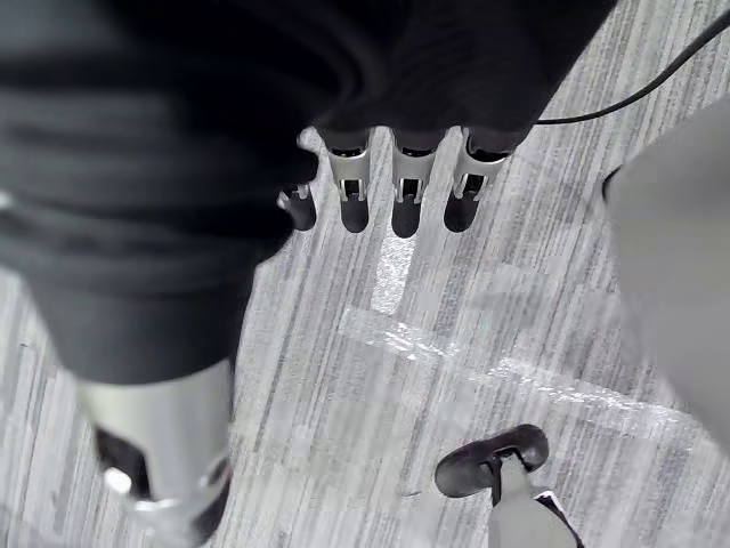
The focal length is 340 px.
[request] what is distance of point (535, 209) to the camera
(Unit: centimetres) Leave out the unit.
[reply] 56.2
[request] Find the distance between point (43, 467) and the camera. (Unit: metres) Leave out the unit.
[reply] 0.846
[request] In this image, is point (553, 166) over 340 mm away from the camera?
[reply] Yes
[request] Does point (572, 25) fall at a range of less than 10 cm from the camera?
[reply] Yes
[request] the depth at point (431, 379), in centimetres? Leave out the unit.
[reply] 59.6
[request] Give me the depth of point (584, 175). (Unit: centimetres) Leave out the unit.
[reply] 54.5
